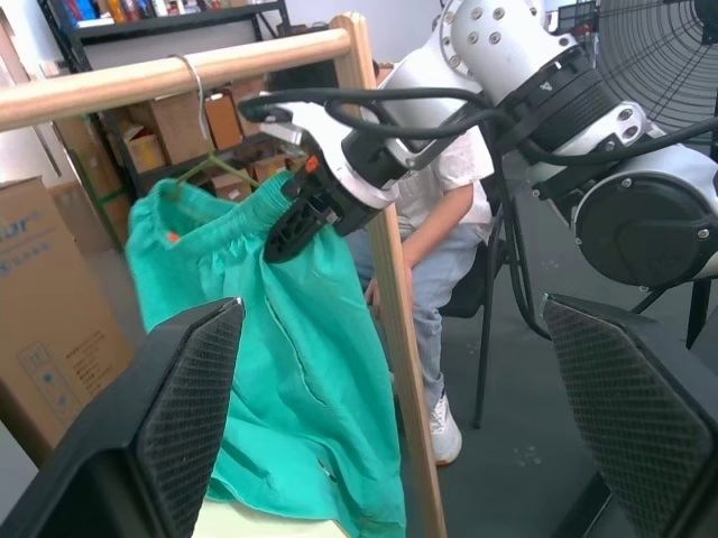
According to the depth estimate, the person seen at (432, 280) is ninety-eight centimetres from the camera.
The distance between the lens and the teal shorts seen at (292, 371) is thirty-two centimetres.
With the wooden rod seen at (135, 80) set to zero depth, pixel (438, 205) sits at sixty-nine centimetres.
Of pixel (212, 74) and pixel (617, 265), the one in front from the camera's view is pixel (617, 265).
